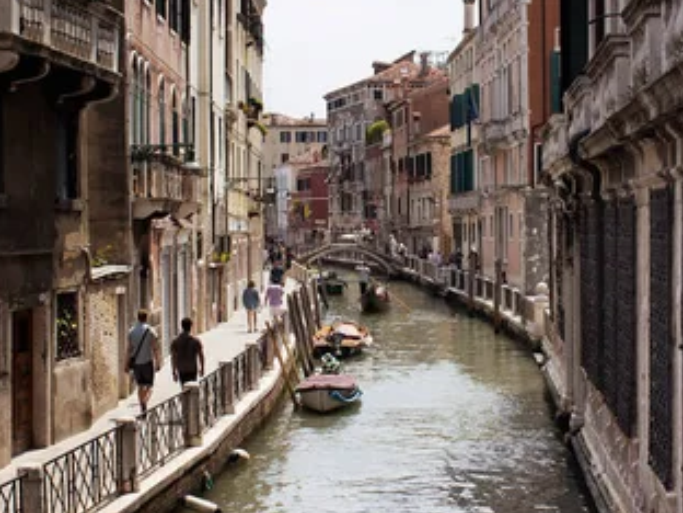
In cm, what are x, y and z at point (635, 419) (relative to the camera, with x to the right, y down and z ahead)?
(242, 134, 1148)

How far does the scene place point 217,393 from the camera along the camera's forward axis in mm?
17627

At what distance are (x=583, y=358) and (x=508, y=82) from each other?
91.3 feet

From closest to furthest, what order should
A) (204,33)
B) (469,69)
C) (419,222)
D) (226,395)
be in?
1. (226,395)
2. (204,33)
3. (469,69)
4. (419,222)

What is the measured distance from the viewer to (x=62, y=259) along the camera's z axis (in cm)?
1534

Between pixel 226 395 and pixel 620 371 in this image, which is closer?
pixel 620 371

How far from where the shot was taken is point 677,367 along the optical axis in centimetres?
901

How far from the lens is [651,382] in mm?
10291

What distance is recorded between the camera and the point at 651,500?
10361mm

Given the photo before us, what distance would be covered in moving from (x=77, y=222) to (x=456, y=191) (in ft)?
137

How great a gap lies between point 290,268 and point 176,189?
102 ft

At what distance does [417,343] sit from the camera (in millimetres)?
35237

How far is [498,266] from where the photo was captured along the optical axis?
44986mm

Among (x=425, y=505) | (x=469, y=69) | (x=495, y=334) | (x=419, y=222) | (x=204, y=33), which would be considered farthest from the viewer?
(x=419, y=222)

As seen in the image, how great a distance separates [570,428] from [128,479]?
283 inches

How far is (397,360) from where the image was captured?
3093 cm

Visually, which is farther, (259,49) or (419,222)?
(419,222)

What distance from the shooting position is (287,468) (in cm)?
1763

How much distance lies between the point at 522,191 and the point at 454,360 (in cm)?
1175

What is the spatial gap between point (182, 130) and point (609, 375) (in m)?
13.5

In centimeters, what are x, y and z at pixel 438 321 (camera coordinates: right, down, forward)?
(294, 195, 4231)

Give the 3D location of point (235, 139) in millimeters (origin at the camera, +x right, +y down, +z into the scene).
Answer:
(-2780, -3069, 37044)

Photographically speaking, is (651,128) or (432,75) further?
(432,75)
